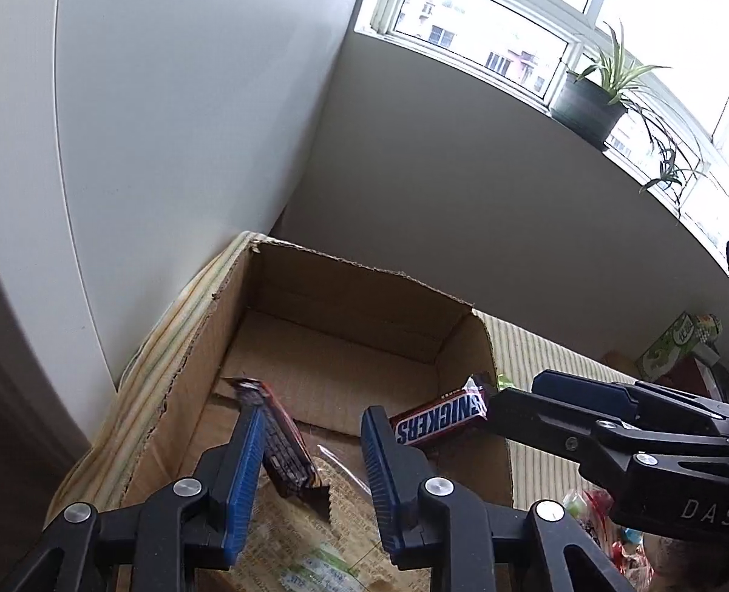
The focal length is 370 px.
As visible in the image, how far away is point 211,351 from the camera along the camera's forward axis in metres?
0.189

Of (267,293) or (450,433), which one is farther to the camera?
(267,293)

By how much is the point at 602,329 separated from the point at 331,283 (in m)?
0.939

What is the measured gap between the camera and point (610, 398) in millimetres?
151

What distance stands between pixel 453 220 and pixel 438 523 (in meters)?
0.735

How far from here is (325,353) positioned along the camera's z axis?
25.8 cm

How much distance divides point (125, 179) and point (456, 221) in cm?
69.8

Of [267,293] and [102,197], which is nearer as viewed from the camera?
[102,197]

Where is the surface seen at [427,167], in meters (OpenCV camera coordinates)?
(0.126, -0.248, 0.690)

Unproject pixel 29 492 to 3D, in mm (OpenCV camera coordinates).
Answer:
(-309, 183, 207)

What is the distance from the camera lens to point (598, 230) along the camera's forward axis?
2.343 ft

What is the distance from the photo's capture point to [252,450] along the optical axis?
0.092m

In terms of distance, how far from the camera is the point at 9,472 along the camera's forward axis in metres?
0.187

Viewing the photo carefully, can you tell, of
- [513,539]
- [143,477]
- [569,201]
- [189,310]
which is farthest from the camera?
[569,201]

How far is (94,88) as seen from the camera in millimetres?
86

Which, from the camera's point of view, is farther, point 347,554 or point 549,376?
point 549,376

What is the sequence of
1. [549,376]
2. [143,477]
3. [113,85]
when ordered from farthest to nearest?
[549,376] → [143,477] → [113,85]

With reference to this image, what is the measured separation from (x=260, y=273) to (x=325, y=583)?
0.627 feet

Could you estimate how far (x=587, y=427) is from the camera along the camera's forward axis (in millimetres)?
108

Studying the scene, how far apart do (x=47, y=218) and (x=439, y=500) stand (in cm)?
13.1

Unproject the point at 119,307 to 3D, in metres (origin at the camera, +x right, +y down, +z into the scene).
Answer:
(-0.123, 0.004, 0.161)

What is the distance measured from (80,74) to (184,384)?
5.41 inches

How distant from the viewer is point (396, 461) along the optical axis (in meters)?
0.089
